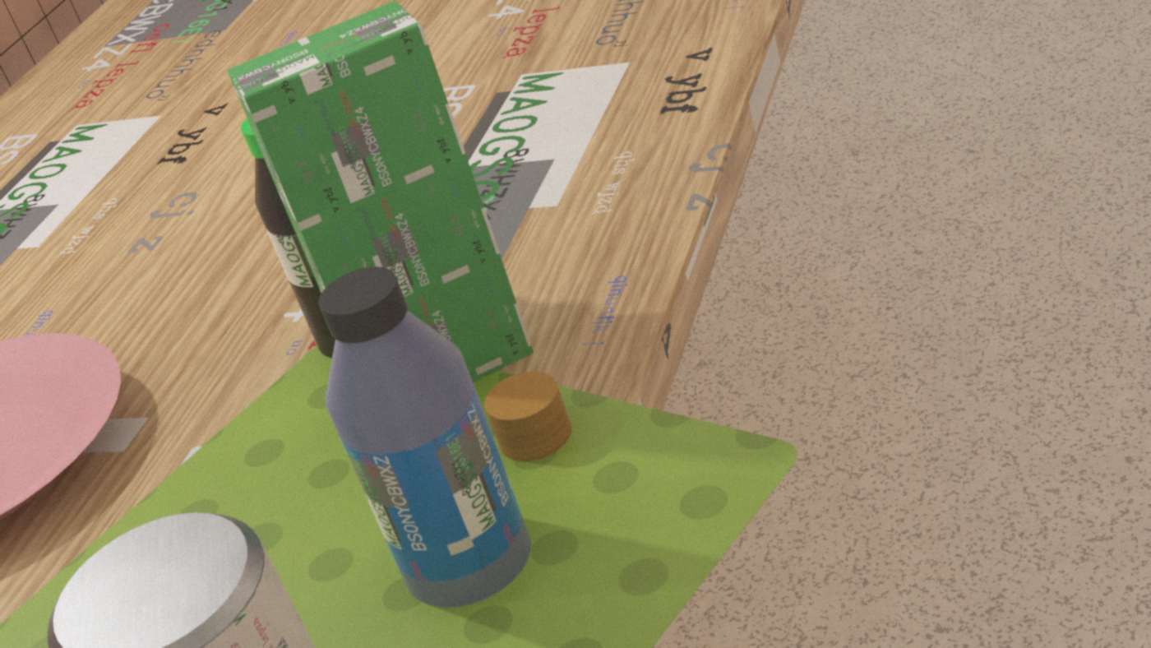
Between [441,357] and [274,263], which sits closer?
[441,357]

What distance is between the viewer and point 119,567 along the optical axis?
20.19 inches

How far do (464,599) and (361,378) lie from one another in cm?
10.9

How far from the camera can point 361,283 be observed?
1.864 feet

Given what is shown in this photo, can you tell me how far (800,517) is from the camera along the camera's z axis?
1514 mm

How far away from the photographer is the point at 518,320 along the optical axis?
2.417 feet

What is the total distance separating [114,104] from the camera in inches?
45.85

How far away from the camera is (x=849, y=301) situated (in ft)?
5.853

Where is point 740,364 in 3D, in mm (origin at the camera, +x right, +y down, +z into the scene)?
(186, 46, 1740)

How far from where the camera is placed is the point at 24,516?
0.750 m

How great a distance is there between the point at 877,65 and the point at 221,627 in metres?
1.897

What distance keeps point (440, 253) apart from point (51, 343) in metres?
0.265

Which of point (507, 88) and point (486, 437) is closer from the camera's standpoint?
point (486, 437)

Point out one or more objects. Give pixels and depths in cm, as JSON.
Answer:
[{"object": "box", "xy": [383, 176], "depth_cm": 67.6}]

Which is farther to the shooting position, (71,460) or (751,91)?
(751,91)

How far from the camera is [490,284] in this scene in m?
0.722

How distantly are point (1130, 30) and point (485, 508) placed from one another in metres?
1.789

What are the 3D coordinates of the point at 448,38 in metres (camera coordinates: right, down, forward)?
(-0.091, -0.204, 1.100)
